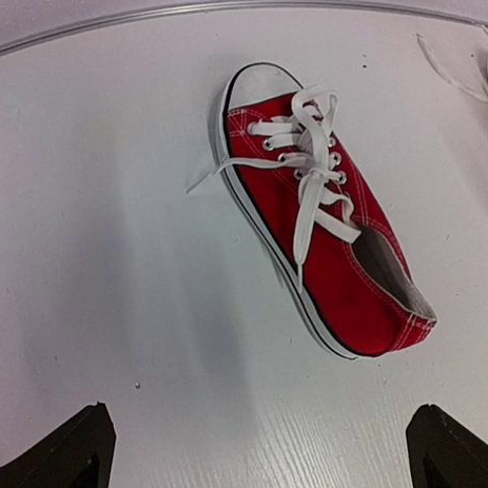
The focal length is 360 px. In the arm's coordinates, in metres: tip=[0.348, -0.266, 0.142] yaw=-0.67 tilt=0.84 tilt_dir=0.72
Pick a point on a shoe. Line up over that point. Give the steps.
Shoe: at (335, 292)
Where the gripper would land: (225, 402)
Offset right in the picture ≈ 0.064 m
Offset up in the picture ≈ 0.067 m
Picture right, in the arm's axes = (cos(yaw), sin(yaw)) = (cos(-0.67), sin(-0.67)) = (0.784, -0.621)
Picture up, in the arm's axes = (-sin(yaw), cos(yaw)) = (0.621, 0.784)
Move = offset right · picture right + offset up · picture up = 0.064 · (0.784, -0.621) + 0.067 · (0.621, 0.784) = (0.092, 0.013) m
Goal = tip + move = (0.348, -0.266) + (0.092, 0.013) = (0.440, -0.253) m
Length of the move = √(0.092² + 0.013²) = 0.093 m
Lined up before the move (within 0.02 m)? 0.093 ≥ 0.02, so no
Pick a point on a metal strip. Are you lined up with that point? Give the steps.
Metal strip: at (111, 21)
Where the gripper would land: (225, 402)
Offset right in the picture ≈ -0.156 m
Offset up in the picture ≈ 0.387 m
Picture right, in the arm's axes = (cos(yaw), sin(yaw)) = (cos(-0.67), sin(-0.67)) = (0.784, -0.621)
Picture up, in the arm's axes = (-sin(yaw), cos(yaw)) = (0.621, 0.784)
Move = offset right · picture right + offset up · picture up = -0.156 · (0.784, -0.621) + 0.387 · (0.621, 0.784) = (0.118, 0.400) m
Goal = tip + move = (0.348, -0.266) + (0.118, 0.400) = (0.466, 0.134) m
Length of the move = √(0.118² + 0.400²) = 0.417 m
Lined up (within 0.02 m)? 0.417 ≥ 0.02, so no
